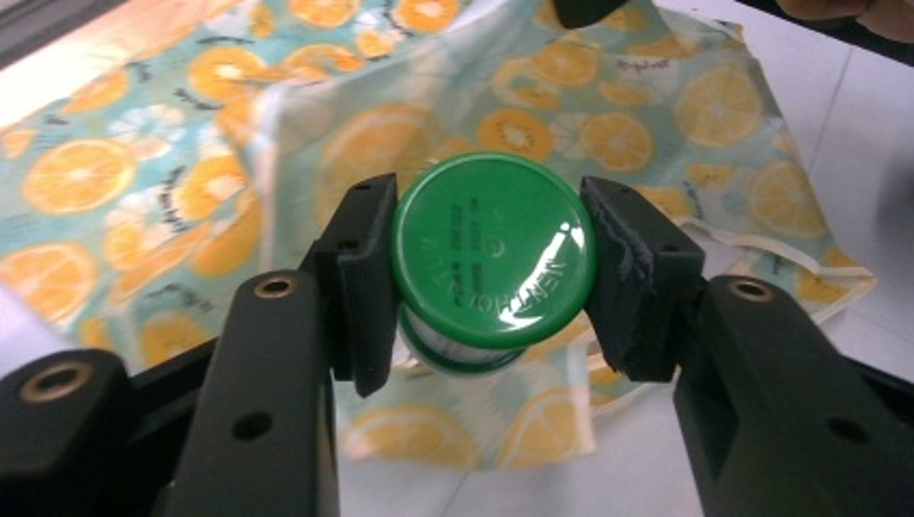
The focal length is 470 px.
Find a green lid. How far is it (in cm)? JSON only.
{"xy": [492, 233], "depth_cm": 8.1}
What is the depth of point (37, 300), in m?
0.218
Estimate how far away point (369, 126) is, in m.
0.143
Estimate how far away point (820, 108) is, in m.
0.335
